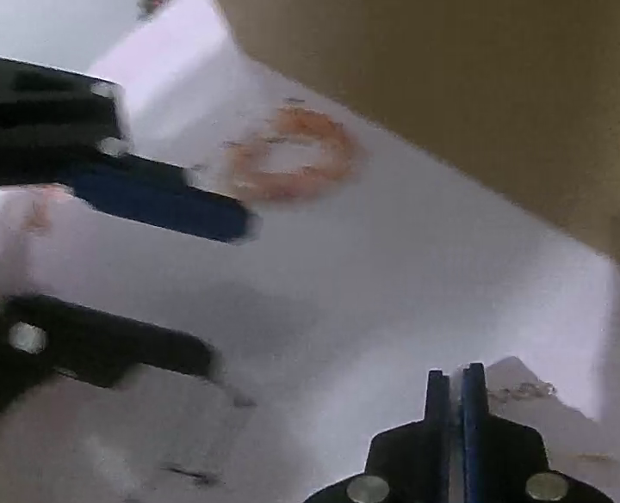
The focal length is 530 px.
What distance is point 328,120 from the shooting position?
209 mm

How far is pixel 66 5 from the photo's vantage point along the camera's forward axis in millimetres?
1312

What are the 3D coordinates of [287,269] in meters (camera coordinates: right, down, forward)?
(-0.008, 0.006, 0.172)

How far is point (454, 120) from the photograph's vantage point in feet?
0.475

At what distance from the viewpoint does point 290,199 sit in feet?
0.629

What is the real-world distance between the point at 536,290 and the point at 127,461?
13.5 centimetres

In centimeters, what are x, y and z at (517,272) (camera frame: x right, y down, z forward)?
(5.7, 0.6, 13.8)

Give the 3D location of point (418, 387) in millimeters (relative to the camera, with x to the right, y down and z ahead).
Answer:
(27, 35, 131)

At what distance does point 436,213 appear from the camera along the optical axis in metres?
0.162

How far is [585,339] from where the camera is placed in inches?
4.68

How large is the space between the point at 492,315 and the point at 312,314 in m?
0.053

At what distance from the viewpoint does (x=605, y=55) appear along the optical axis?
0.080 meters

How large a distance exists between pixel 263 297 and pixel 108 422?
0.230ft

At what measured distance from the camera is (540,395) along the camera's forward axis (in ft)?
0.380

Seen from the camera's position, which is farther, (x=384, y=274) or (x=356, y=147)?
(x=356, y=147)

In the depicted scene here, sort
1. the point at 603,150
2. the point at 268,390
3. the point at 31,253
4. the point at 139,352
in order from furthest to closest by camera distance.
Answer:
the point at 31,253 > the point at 268,390 > the point at 139,352 > the point at 603,150

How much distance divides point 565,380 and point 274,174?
13.1cm

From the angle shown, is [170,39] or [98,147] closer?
[98,147]

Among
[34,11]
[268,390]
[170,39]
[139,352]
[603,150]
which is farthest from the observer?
[34,11]

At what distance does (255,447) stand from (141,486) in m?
0.042

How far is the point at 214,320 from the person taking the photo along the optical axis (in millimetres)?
172

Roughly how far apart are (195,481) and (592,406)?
4.31 inches

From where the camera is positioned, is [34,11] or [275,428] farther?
[34,11]
